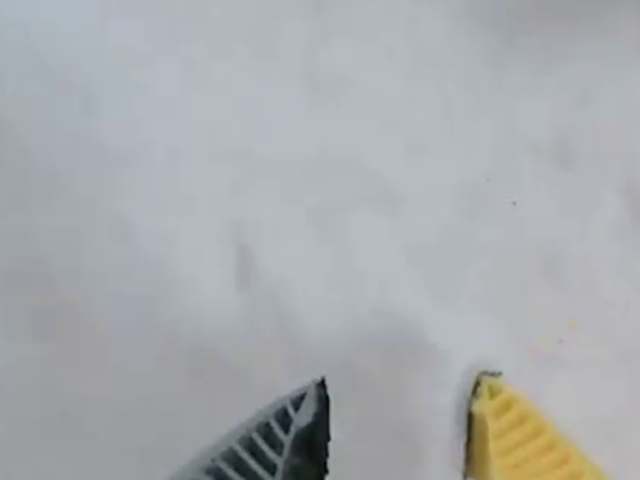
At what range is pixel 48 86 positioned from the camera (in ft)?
0.57

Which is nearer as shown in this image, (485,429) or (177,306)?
(485,429)

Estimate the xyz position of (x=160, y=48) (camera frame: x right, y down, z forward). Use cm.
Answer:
(-3.6, -4.3, 16.8)

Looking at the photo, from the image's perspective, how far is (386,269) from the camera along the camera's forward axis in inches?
5.81

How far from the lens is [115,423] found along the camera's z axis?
0.16 meters

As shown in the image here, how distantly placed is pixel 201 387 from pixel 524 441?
0.250 feet

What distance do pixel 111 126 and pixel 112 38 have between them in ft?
0.07

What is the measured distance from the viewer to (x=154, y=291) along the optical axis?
16.1 cm

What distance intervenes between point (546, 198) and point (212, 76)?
0.08 metres

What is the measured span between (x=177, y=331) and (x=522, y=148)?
84mm

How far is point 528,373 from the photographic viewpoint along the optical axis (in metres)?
0.14

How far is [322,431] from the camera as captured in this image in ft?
0.39

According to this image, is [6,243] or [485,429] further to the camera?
[6,243]

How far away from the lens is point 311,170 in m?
0.15

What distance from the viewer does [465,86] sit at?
5.83 inches

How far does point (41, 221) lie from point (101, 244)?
1.6 cm

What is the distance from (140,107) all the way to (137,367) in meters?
0.06

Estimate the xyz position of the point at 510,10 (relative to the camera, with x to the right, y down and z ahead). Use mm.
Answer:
(40, -48, 148)

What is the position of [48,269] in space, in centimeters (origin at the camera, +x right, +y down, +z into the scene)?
(-6.2, 0.7, 16.8)

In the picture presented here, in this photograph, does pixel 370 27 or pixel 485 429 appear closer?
pixel 485 429

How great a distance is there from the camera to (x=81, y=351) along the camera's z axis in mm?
163
